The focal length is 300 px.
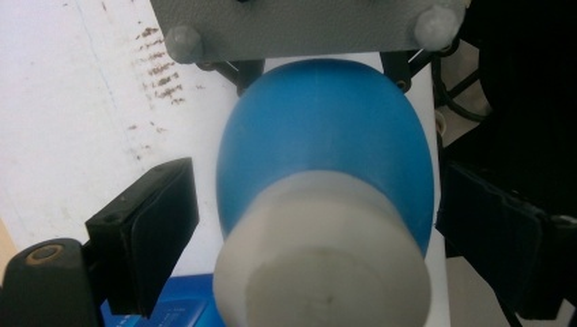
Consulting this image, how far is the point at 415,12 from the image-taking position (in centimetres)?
8.2

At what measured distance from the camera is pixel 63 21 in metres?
0.279

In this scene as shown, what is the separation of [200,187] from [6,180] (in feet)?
0.783

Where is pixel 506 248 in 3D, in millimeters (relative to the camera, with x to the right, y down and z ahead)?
(52, 20, 70)

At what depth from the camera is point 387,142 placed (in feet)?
0.312

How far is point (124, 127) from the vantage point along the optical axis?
0.302 m

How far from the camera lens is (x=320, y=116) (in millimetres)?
80

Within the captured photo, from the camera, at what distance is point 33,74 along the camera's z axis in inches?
11.77

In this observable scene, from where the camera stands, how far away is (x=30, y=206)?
0.348 m

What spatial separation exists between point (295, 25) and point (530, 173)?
1.407 ft

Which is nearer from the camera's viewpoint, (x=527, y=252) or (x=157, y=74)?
(x=527, y=252)

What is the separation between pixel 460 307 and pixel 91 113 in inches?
51.88

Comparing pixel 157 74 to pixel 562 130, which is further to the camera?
pixel 562 130

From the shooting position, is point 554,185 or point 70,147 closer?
point 70,147

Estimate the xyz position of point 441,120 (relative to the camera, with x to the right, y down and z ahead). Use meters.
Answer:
(0.408, -0.116, 0.787)

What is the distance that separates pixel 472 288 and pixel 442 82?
2.632 feet

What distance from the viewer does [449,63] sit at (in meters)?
0.799
